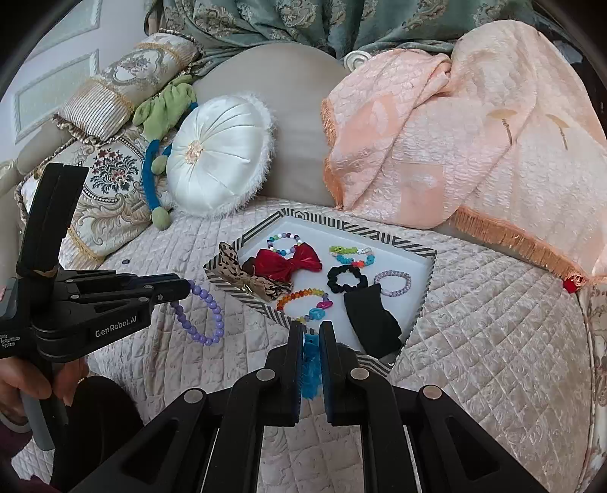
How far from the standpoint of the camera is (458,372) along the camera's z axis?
227mm

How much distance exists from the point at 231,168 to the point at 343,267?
0.367 m

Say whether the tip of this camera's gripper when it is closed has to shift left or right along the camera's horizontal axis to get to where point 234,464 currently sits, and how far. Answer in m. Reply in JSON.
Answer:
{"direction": "left", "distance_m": 0.018}

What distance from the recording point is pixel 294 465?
17.2 cm

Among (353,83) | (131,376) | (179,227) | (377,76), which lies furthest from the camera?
(179,227)

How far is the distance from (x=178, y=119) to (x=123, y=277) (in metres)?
0.825

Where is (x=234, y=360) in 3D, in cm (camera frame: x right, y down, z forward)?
(-9.1, 11.7, 27.4)

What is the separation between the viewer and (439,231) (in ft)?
1.486

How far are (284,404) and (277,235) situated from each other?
423 millimetres

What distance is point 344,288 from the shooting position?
1.113 ft

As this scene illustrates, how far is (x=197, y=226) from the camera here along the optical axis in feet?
1.870

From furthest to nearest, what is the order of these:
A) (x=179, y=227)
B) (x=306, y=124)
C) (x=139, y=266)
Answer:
1. (x=179, y=227)
2. (x=306, y=124)
3. (x=139, y=266)

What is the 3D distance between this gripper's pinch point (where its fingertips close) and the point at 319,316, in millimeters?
186

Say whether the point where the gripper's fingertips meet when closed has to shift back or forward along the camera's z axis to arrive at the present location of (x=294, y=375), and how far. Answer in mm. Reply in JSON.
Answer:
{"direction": "back", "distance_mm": 48}

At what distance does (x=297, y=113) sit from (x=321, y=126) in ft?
0.263

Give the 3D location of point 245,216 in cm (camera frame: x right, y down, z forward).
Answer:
(-15.4, -13.6, 57.7)

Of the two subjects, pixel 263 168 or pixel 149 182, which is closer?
pixel 263 168

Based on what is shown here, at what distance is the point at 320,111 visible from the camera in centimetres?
47.8

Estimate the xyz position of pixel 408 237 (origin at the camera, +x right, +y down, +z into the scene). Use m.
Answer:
(0.211, -0.066, 0.449)

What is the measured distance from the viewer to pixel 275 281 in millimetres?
349

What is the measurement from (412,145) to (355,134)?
0.398 ft

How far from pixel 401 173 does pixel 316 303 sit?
327 millimetres

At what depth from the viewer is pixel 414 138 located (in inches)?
15.22

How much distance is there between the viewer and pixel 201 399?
0.209 feet

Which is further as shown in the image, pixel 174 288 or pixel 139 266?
pixel 139 266

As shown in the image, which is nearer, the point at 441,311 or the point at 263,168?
the point at 441,311

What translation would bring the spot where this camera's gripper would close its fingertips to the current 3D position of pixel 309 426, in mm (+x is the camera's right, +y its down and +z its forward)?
(3, 128, 76)
